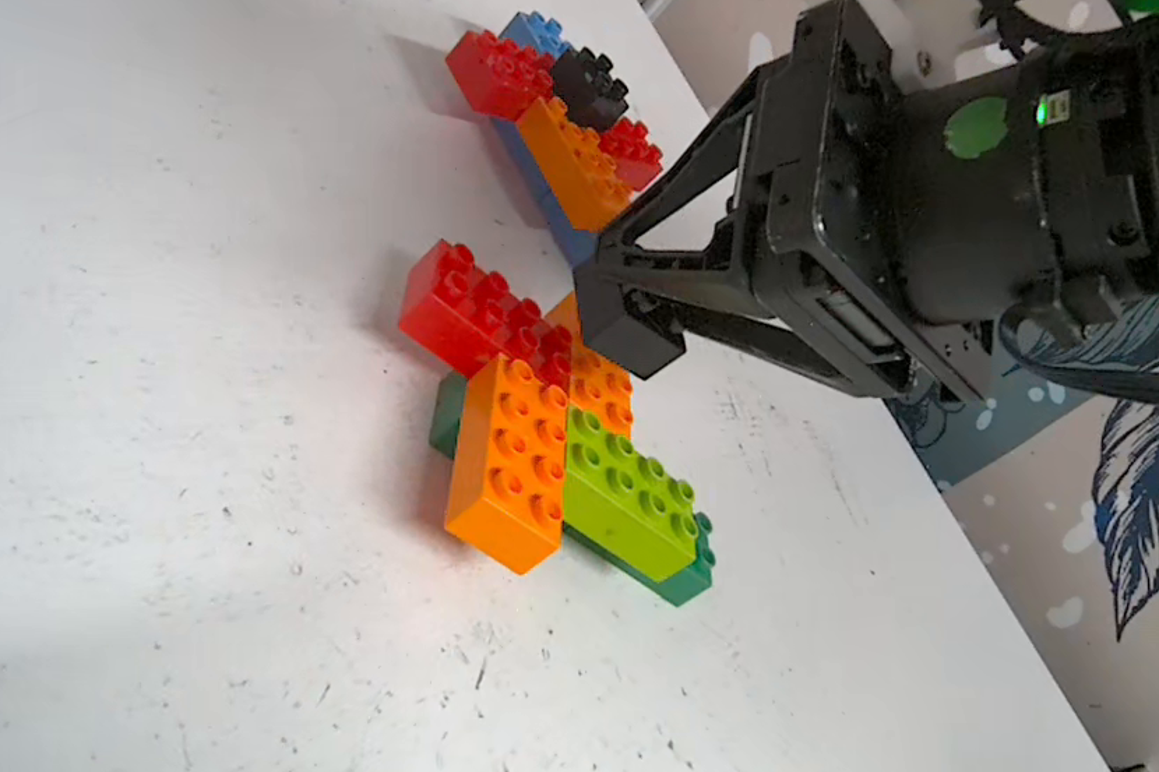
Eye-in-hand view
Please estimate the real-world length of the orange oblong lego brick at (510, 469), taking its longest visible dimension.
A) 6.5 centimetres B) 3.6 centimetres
A

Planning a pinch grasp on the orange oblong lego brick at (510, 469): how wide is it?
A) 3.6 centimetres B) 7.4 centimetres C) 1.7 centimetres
A

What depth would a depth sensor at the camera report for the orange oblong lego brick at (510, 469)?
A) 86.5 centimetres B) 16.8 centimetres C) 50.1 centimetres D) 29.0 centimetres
D

